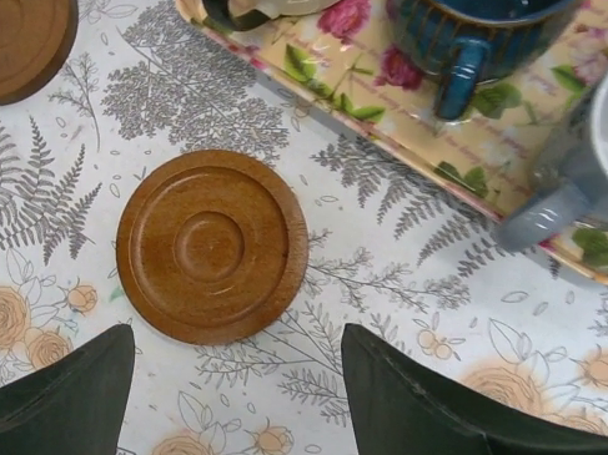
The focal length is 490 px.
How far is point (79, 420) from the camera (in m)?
0.102
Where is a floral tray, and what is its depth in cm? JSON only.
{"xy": [336, 56], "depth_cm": 27.5}
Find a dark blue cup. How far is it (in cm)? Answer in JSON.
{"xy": [470, 25], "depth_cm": 20.4}
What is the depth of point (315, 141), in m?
0.278
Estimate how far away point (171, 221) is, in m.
0.280
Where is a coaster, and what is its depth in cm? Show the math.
Position in the image: (211, 239)
Opposite edges: (205, 151), (219, 344)
Apparent size = sqrt((219 - 205)**2 + (344 - 151)**2) = 194 px
Actual size ~ 10.8 cm
Distance from the camera = focal length * actual size / apparent size = 490 * 10.8 / 194 = 27.3 cm
